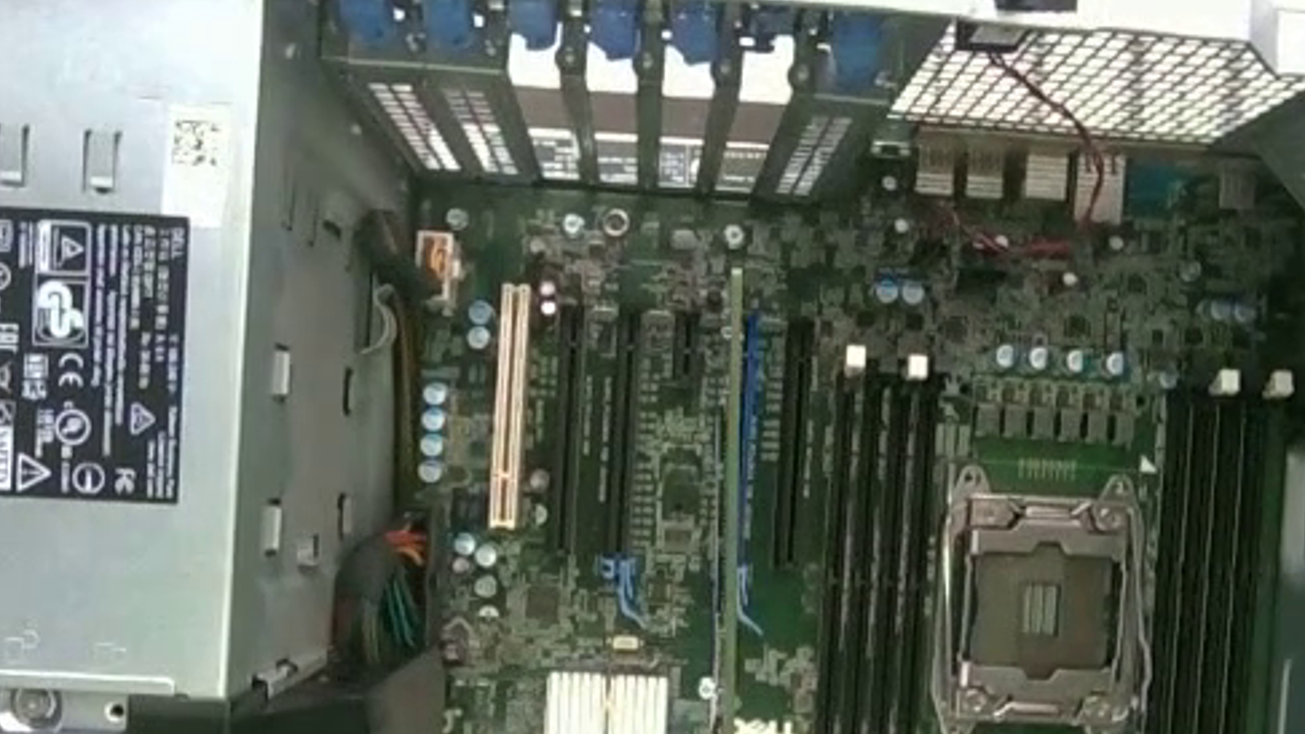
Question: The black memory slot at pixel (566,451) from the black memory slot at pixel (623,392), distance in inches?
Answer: 1.2

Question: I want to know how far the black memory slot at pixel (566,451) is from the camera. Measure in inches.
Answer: 14.9

